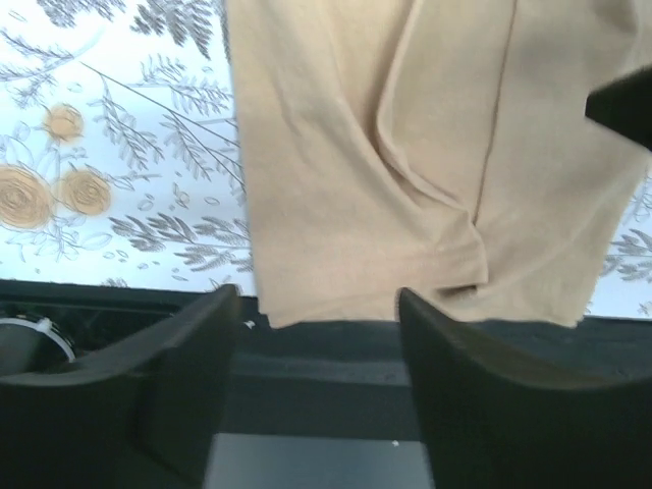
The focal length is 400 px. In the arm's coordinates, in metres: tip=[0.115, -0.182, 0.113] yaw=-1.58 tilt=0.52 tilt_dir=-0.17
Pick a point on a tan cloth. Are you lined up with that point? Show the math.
Tan cloth: pixel (424, 155)
Spot straight below the gripper: (302, 220)
Error right in the image ≈ 0.070 m
Error up in the image ≈ 0.039 m
Image right, in the arm's axes = (cos(yaw), sin(yaw)) = (cos(-1.58), sin(-1.58)) = (-0.009, -1.000)
Image up, in the arm's axes = (-sin(yaw), cos(yaw)) = (1.000, -0.009)
Move = error right × image right + error up × image up = 0.070 × (-0.009, -1.000) + 0.039 × (1.000, -0.009) = (0.038, -0.070) m
Target = tip + move = (0.115, -0.182) + (0.038, -0.070) = (0.153, -0.252) m
Length of the move = √(0.038² + (-0.070)²) = 0.080 m
Lined up (within 0.02 m)? 0.080 ≥ 0.02, so no
